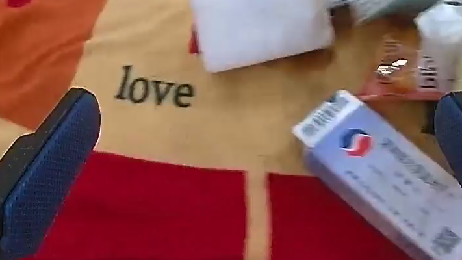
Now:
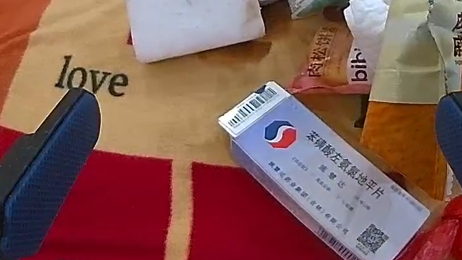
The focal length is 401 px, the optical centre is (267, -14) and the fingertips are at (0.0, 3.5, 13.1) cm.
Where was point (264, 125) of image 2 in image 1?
[340, 133]
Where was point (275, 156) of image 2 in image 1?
[352, 165]
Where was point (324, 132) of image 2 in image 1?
[397, 140]
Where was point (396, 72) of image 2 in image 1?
out of view
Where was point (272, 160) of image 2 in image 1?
[349, 169]
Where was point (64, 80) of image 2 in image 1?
[125, 91]
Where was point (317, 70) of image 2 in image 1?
[388, 78]
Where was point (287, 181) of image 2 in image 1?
[365, 188]
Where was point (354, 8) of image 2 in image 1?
[429, 19]
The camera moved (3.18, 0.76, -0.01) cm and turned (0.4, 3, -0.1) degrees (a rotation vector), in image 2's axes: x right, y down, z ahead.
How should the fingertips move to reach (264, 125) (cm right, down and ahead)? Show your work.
In image 1: (340, 133)
Lens distortion: too large to triangulate
Estimated depth ≈ 21.9 cm
Right of the camera ≈ -0.2 cm
Down from the camera ≈ 7.9 cm
Offset = (right, down, depth) - fingertips = (-0.2, 7.9, 21.9) - (0.0, 3.5, 13.1) = (-0.2, 4.4, 8.8) cm
Between the fingers? no
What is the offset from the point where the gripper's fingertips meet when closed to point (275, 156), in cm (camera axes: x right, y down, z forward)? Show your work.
In image 1: (352, 165)
Lens distortion: too large to triangulate
Estimated depth ≈ 20.3 cm
Right of the camera ≈ 0.4 cm
Down from the camera ≈ 9.2 cm
Offset = (right, down, depth) - fingertips = (0.4, 9.2, 20.3) - (0.0, 3.5, 13.1) = (0.4, 5.7, 7.2) cm
Between the fingers? no
